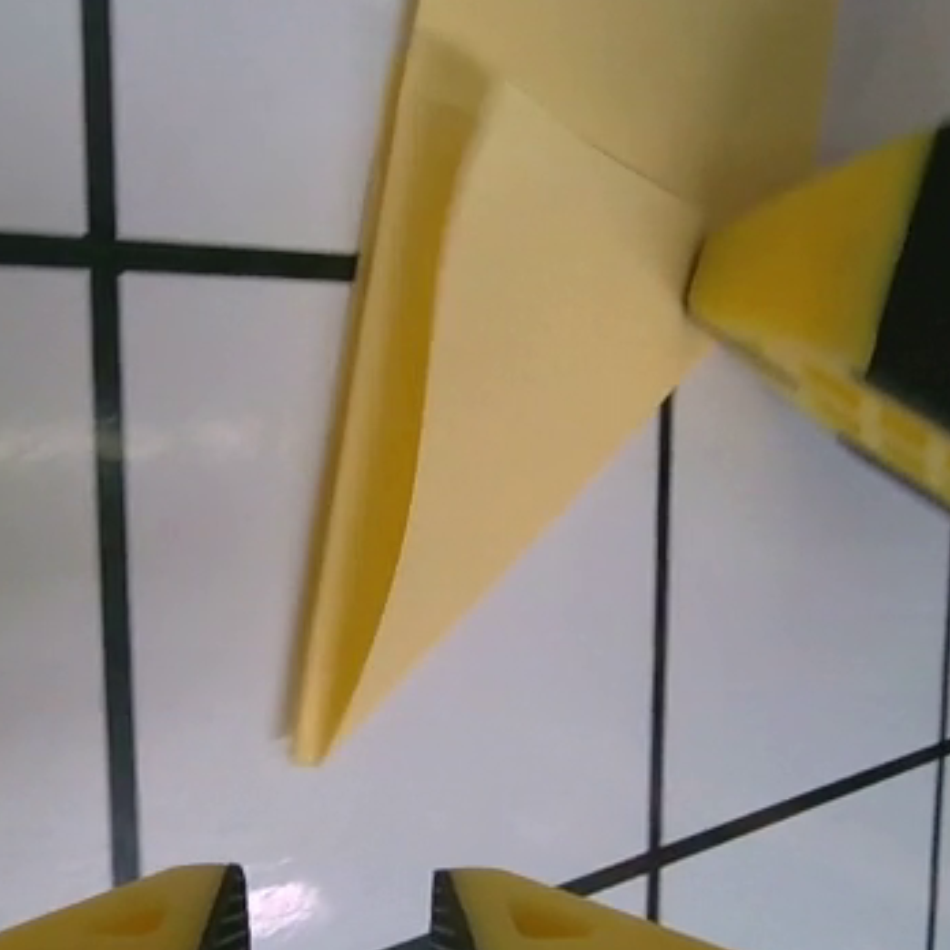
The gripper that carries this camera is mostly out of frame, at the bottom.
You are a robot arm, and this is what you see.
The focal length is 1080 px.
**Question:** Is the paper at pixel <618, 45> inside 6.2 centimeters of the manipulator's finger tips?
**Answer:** no

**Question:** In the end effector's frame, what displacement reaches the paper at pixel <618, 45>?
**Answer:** right by 4.4 centimeters / up by 6.4 centimeters / forward by 11.6 centimeters

